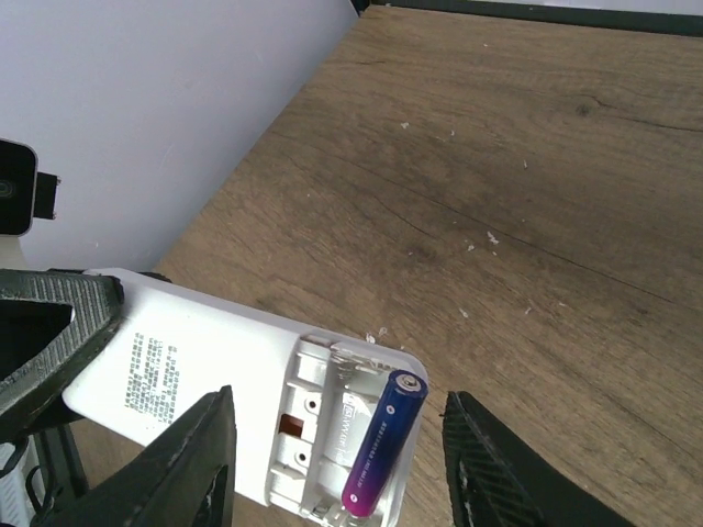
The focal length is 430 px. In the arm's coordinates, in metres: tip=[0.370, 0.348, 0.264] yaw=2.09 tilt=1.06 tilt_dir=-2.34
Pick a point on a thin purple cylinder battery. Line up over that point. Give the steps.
Thin purple cylinder battery: pixel (403, 395)
Spot straight below the gripper: (389, 432)
Gap right in the picture ≈ 0.005 m
Gap up in the picture ≈ 0.007 m
Picture right, in the arm's axes = (cos(yaw), sin(yaw)) = (cos(2.09), sin(2.09)) = (-0.496, 0.868)
Picture up, in the arm's axes = (-sin(yaw), cos(yaw)) = (-0.868, -0.496)
Move = gap right × picture right + gap up × picture up = 0.005 × (-0.496, 0.868) + 0.007 × (-0.868, -0.496) = (-0.009, 0.001) m
Goal = tip + move = (0.370, 0.348) + (-0.009, 0.001) = (0.361, 0.349) m
Length of the move = √((-0.009)² + 0.001²) = 0.009 m
Lined up before moving (within 0.02 m)? 0.009 < 0.02, so yes
